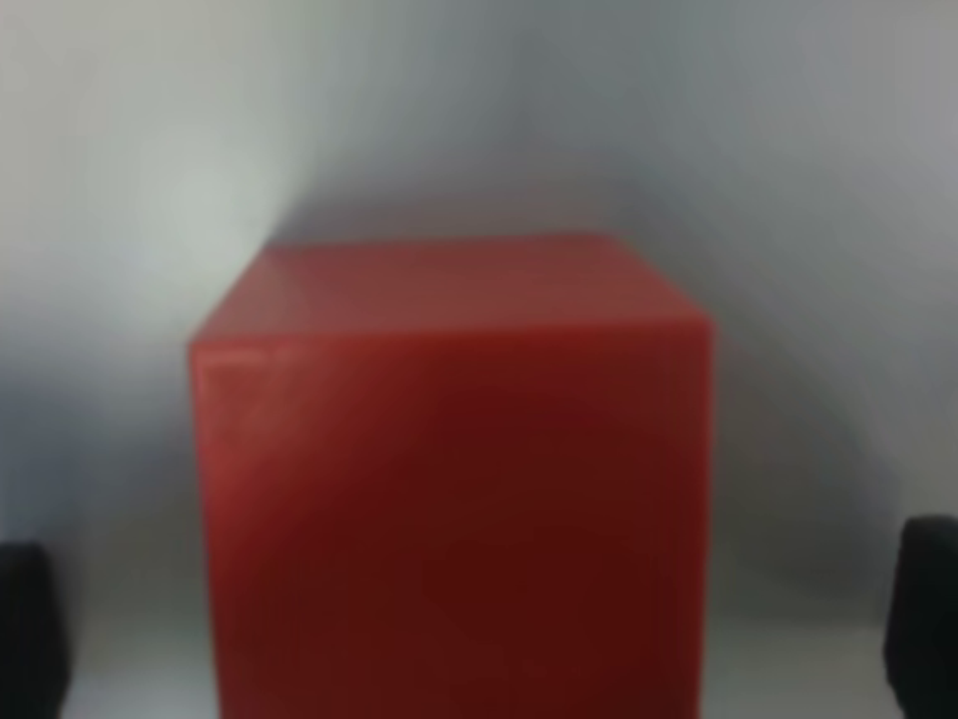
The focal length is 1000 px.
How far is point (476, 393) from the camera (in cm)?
8.6
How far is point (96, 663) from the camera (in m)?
0.14
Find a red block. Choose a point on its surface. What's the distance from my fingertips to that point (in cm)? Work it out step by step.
Where the fingertips would meet: at (463, 584), depth ≈ 12.0 cm
Red block: at (451, 481), depth ≈ 8.8 cm
Forward = object depth - fingertip depth = 8.8 - 12.0 = -3.2 cm
Right of the fingertips ≈ -0.2 cm
Down from the fingertips ≈ -1.7 cm
Total distance = sqrt(forward^2 + right^2 + down^2) = sqrt((-3.2)^2 + (-0.2)^2 + (-1.7)^2) = 3.6 cm
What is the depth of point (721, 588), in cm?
14.0
